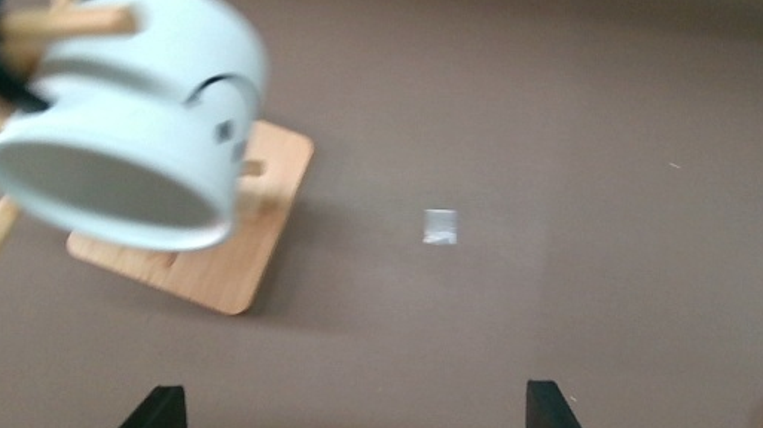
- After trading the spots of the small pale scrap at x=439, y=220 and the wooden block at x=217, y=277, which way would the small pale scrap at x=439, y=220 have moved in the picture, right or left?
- Left.
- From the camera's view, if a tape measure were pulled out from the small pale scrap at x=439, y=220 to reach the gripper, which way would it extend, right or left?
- Left.
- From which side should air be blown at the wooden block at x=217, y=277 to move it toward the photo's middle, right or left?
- Left.
